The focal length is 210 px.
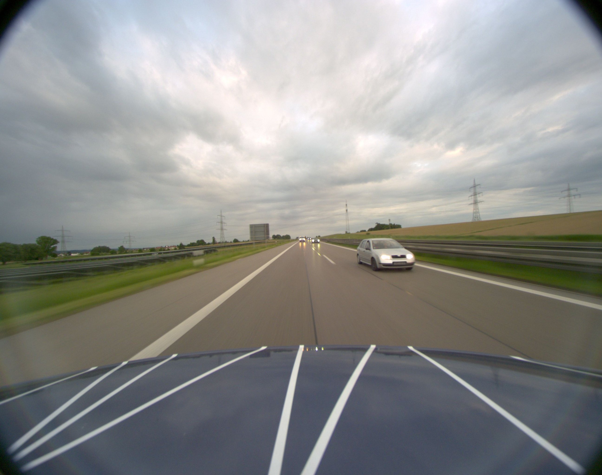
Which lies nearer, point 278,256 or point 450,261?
point 450,261

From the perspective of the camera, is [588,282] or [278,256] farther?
[278,256]

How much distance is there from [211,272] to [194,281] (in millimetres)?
2334

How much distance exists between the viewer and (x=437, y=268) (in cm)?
1021

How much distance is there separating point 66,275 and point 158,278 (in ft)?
194

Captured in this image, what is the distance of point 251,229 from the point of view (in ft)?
142

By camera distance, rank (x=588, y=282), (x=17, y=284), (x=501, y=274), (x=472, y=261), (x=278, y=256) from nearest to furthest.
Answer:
(x=588, y=282), (x=501, y=274), (x=472, y=261), (x=278, y=256), (x=17, y=284)

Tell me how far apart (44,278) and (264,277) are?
2710 inches

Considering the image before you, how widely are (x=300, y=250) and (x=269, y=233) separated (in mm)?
18099

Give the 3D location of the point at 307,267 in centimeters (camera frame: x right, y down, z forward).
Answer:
(31, 153, 1162)

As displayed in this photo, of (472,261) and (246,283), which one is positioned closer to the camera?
(246,283)

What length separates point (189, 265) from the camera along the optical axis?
13466mm

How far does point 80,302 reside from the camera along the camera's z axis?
674cm

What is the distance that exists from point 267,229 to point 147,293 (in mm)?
36508

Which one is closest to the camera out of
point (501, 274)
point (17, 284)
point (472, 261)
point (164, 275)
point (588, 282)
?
point (588, 282)

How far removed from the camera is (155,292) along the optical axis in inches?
281

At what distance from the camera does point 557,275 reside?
656cm

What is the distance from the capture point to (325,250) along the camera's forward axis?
25518mm

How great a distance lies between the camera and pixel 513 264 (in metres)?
7.52

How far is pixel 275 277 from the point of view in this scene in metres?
8.97

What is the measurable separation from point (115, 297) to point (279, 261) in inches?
382

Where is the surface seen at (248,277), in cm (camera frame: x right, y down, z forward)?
(-232, 164, 917)

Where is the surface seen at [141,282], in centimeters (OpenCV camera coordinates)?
(-711, 190, 938)
